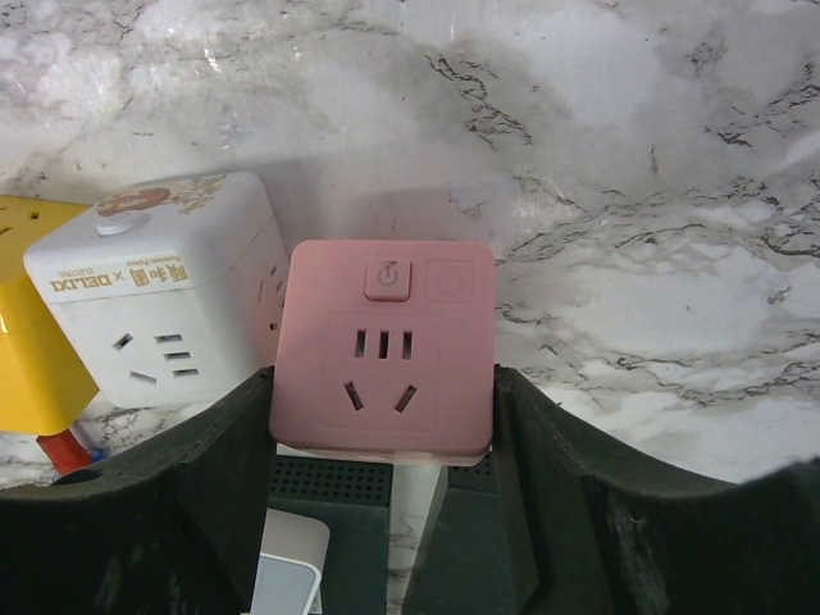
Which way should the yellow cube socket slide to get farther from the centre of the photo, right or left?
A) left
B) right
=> A) left
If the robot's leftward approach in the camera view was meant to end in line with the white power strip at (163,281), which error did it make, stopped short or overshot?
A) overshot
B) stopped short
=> B) stopped short
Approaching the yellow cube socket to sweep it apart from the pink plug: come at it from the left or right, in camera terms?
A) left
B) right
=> B) right
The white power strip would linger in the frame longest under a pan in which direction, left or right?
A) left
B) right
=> A) left
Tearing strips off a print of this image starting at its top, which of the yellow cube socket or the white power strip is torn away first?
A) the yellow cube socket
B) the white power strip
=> B) the white power strip
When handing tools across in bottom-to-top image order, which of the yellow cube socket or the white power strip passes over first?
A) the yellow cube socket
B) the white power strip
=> A) the yellow cube socket
